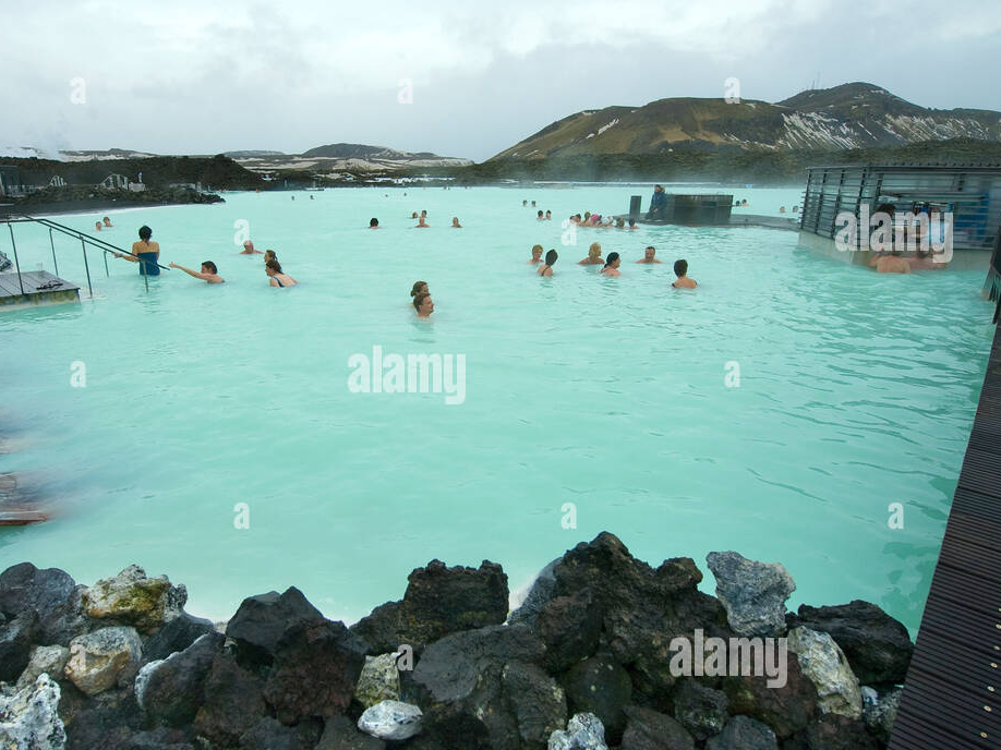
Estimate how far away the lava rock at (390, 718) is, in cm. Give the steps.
Edge pixels: (359, 717), (421, 729)
Physical span ≈ 28.7 cm
Span in the image = √((421 − 359)² + (729 − 717)²) = 63 px
Focal length ≈ 660 px
Distance = focal length × physical span / span in the image = 660 × 28.7 / 63 = 300.7 cm
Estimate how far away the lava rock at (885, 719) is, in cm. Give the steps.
Edge pixels: (885, 691), (885, 745)
Physical span ≈ 24.7 cm
Span in the image = 745 − 691 = 54 px
Distance = focal length × physical span / span in the image = 660 × 24.7 / 54 = 301.9 cm
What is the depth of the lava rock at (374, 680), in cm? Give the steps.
Edge pixels: (369, 656), (369, 707)
Physical span ≈ 25.3 cm
Span in the image = 707 − 656 = 51 px
Distance = focal length × physical span / span in the image = 660 × 25.3 / 51 = 327.4 cm
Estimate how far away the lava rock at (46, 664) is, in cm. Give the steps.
Edge pixels: (16, 685), (67, 647)
Physical span ≈ 33.1 cm
Span in the image = √((67 − 16)² + (685 − 647)²) = 64 px
Distance = focal length × physical span / span in the image = 660 × 33.1 / 64 = 341.3 cm
